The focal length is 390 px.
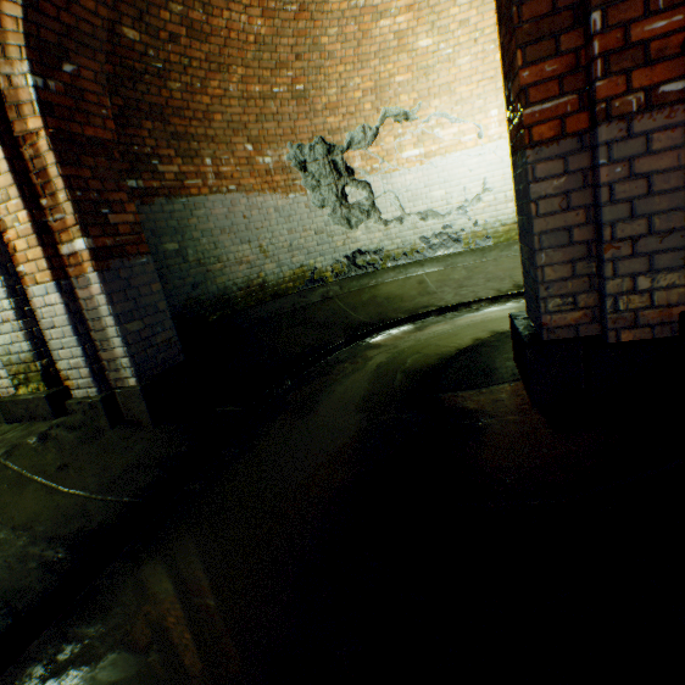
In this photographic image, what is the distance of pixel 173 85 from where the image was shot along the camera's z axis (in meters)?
4.61

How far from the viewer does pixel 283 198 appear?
6.15m

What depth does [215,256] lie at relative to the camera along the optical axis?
17.6ft

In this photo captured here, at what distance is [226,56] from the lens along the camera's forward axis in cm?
493

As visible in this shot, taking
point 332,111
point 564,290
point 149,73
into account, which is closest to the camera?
point 564,290

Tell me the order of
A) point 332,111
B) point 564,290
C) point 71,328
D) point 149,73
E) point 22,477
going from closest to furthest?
point 564,290 → point 22,477 → point 71,328 → point 149,73 → point 332,111

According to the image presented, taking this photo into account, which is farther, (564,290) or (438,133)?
(438,133)

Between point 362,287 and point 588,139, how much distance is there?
502 centimetres

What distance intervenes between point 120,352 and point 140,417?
589 mm

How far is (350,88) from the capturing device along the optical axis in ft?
19.8

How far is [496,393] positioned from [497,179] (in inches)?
204

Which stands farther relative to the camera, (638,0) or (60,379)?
(60,379)

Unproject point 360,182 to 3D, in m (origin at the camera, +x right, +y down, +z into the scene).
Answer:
(0.30, -2.75, 6.63)

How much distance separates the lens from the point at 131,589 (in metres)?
1.94

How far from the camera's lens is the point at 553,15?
1.89 meters

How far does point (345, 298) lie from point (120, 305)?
12.8ft

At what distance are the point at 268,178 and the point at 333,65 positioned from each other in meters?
1.92

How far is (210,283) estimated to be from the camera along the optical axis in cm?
530

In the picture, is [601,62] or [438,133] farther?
[438,133]

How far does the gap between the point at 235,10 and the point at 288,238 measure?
9.52 feet

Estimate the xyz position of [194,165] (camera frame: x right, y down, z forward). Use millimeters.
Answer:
(-1958, -2352, 5061)

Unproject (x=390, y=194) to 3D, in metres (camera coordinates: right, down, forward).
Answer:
(0.84, -2.60, 6.78)

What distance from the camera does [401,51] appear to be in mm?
5857
